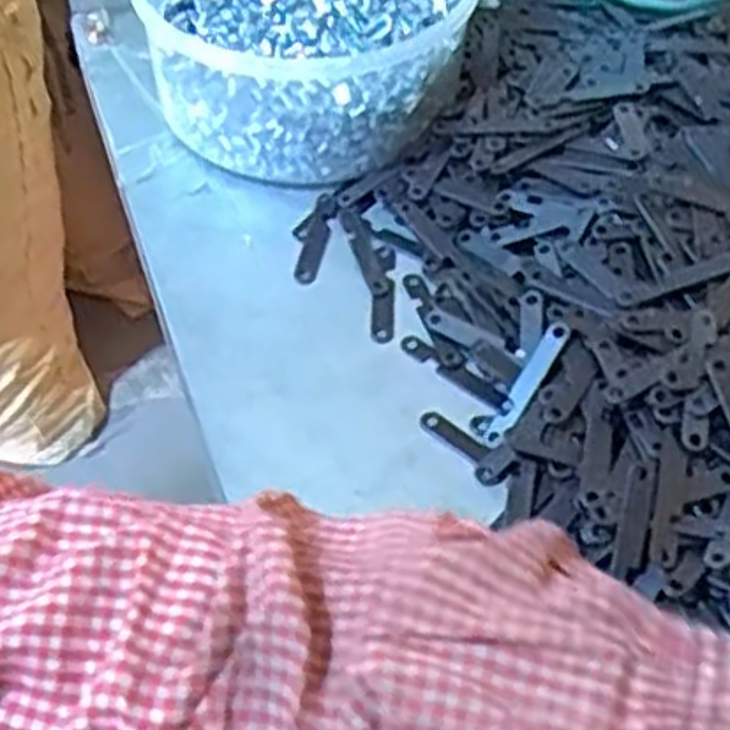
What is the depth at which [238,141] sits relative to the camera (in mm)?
480

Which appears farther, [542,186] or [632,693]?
[542,186]

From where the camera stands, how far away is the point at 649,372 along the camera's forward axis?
0.39m

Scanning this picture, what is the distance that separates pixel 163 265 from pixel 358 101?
10.7 cm

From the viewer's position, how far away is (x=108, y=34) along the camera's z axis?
22.54 inches

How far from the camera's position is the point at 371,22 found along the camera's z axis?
0.49 meters

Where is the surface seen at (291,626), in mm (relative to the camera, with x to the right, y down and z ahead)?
(-17, 62, 267)

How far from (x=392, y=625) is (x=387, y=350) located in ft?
0.61

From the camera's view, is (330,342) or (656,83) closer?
(330,342)

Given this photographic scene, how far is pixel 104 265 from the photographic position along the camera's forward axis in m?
1.51

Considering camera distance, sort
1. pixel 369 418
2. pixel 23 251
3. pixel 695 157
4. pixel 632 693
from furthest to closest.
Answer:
pixel 23 251 → pixel 695 157 → pixel 369 418 → pixel 632 693

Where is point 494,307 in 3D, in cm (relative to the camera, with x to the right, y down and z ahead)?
(5.0, -2.2, 43.8)

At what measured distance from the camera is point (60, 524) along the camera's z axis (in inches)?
11.63

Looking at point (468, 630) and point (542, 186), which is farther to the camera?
point (542, 186)

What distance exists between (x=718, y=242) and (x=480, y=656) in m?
0.23

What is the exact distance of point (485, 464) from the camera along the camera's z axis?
0.39m

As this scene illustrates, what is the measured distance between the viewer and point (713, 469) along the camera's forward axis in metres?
0.37

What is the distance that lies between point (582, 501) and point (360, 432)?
0.08 meters

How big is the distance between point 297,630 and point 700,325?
201mm

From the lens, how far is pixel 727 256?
42.2 centimetres

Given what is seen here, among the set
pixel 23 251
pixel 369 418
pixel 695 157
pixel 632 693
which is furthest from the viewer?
pixel 23 251

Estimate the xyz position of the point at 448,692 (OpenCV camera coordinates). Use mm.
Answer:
(18, 72, 247)

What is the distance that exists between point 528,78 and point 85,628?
1.121ft
